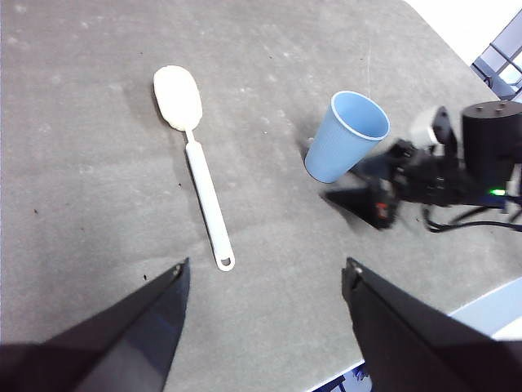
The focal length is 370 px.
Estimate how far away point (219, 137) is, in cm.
50.2
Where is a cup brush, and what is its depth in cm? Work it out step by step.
Pixel: (196, 163)
Edge pixels: (167, 66), (234, 256)
Size in the image = sqrt((234 - 167)^2 + (256 - 66)^2) = 201 px
True size ≈ 25.1 cm
Distance from the camera = focal length * true size / size in the image = 370 * 25.1 / 201 = 46.2 cm
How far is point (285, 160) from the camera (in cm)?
52.2
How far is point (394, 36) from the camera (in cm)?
89.1
